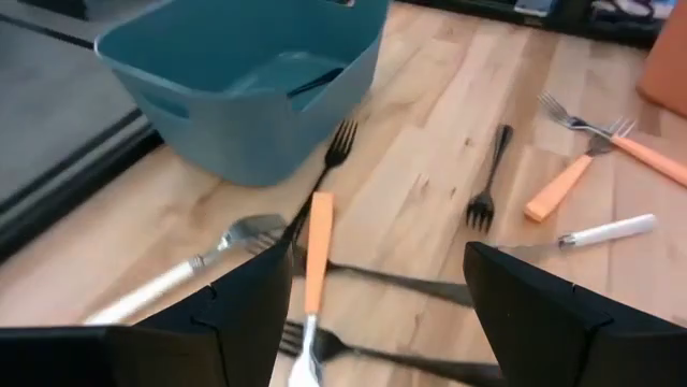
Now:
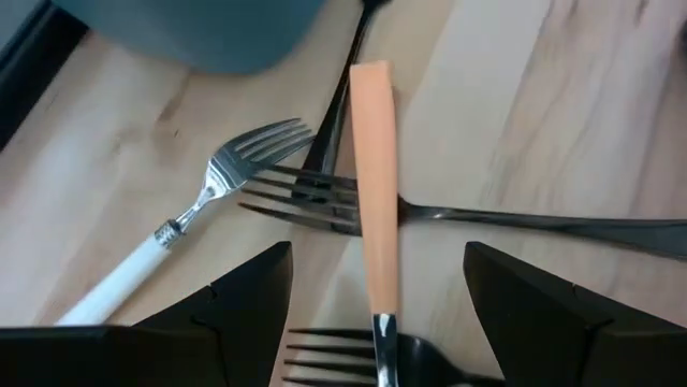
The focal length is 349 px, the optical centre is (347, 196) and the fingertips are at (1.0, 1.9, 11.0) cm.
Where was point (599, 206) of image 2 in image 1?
[424, 274]
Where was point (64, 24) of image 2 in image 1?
[149, 141]
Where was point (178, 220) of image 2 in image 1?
[203, 256]
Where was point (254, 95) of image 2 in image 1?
[258, 199]
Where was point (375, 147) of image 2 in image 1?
[319, 233]
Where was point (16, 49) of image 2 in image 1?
[117, 151]
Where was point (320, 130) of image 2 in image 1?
[291, 223]
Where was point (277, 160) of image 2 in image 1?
[268, 231]
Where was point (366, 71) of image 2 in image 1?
[322, 196]
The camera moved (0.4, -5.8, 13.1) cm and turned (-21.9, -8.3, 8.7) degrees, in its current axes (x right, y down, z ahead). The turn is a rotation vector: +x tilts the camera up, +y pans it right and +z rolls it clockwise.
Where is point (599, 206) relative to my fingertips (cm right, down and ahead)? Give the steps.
Match in image 1: (424, 274)
Lens distortion: small
With the camera's turn undone = (424, 274) rotated by (21.9, 8.3, -8.7) degrees = (480, 122)
Disparity in x = 480 − 599 = -119 px
Pixels from centre = 480 − 347 = 133 px
Depth = (focal length × move right − pixels from centre × move ahead) / disparity = (349 × 0.4 − 133 × 13.1) / (-119) = (139.6 − 1742.3) / (-119) = -1602.7 / (-119) = 13.5 cm
Right of the camera = (x − centre x) × depth / focal length = (599 − 347) × 13.5 / 349 = 9.7 cm
Down from the camera = (y − centre y) × depth / focal length = (206 − 196) × 13.5 / 349 = 0.4 cm
From the fingertips = (right, down, depth) − fingertips = (9.7, 0.4, 13.5) − (1.0, 1.9, 11.0) = (8.7, -1.5, 2.5) cm
Would the fingertips close on that exact spot? no
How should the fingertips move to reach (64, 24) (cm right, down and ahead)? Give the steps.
Match in image 1: (149, 141)
Lens distortion: small
With the camera's turn undone = (149, 141) rotated by (21.9, 8.3, -8.7) degrees = (175, 29)
Disparity in x = 175 − 64 = 111 px
Pixels from centre = 175 − 347 = -172 px
Depth = (focal length × move right − pixels from centre × move ahead) / disparity = (349 × 0.4 − (-172) × 13.1) / 111 = (139.6 − (-2253.2)) / 111 = 2392.8 / 111 = 21.6 cm
Right of the camera ≈ -17.7 cm
Down from the camera ≈ -10.9 cm
From the fingertips = (right, down, depth) − fingertips = (-17.7, -10.9, 21.6) − (1.0, 1.9, 11.0) = (-18.7, -12.8, 10.6) cm
Would the fingertips close on that exact spot? no
